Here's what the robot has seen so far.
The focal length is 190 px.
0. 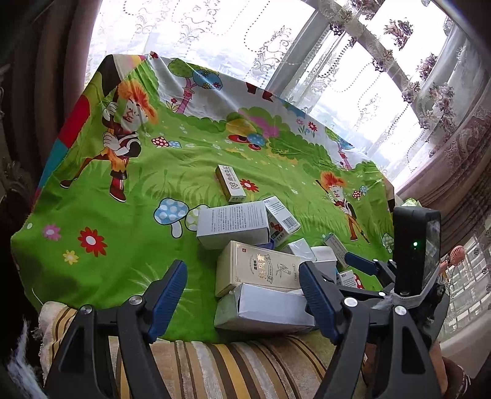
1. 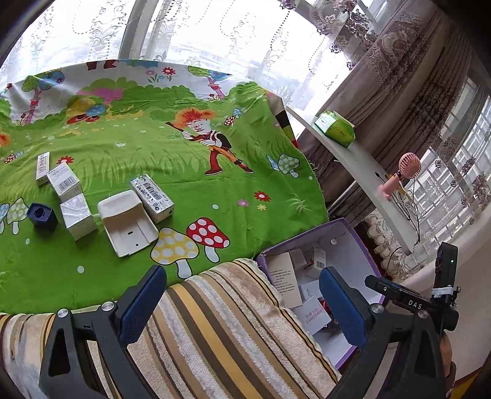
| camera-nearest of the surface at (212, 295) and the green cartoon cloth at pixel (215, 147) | The surface at (212, 295). |
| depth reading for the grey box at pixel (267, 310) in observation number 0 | 15.1cm. |
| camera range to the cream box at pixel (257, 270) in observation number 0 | 19.1cm. |
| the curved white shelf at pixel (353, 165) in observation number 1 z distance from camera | 50.2cm. |
